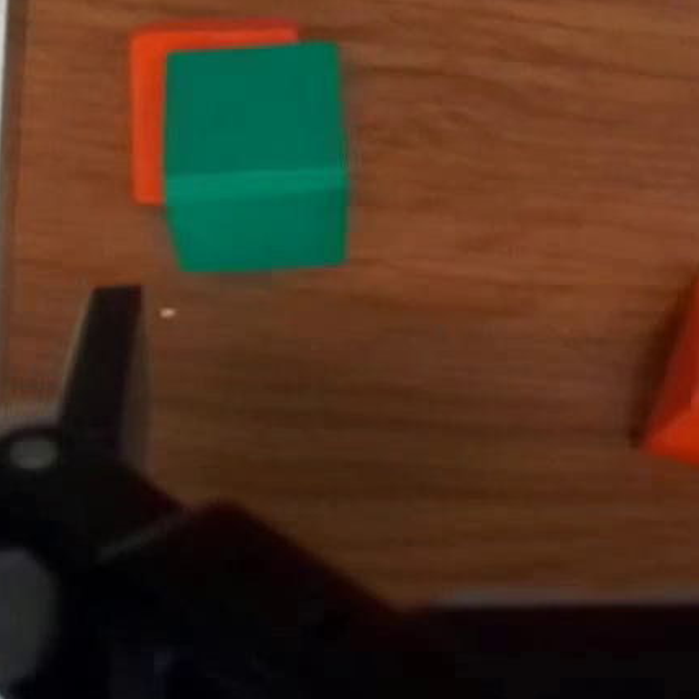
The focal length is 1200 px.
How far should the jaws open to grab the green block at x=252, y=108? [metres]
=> 0.029 m.
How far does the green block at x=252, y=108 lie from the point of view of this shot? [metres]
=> 0.199 m.
